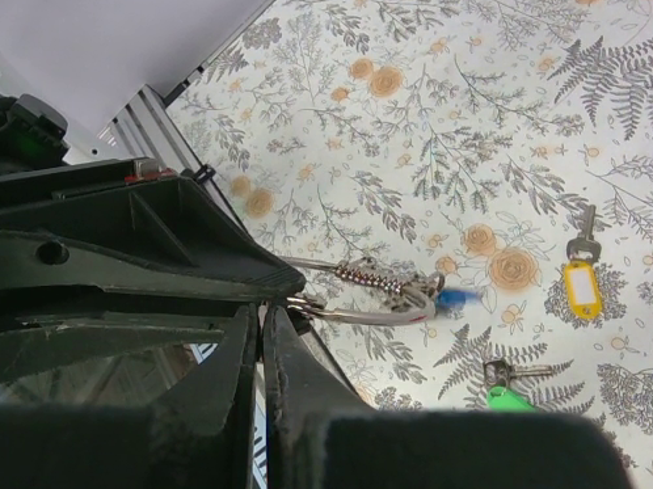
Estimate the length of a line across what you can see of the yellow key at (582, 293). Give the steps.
Physical size ≈ 5.0 cm
Edge pixels: (575, 259), (588, 318)
Size in the image = √((588 - 575)² + (318 - 259)²) = 60 px
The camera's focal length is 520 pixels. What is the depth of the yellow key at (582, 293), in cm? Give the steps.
Distance from the camera = focal length · physical size / size in the image = 520 · 5.0 / 60 = 43.3 cm
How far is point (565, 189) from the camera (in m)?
0.45
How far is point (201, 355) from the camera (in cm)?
58.6
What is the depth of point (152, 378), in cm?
61.2
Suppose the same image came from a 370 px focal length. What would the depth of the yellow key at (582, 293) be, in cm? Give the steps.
Distance from the camera = focal length · physical size / size in the image = 370 · 5.0 / 60 = 30.8 cm
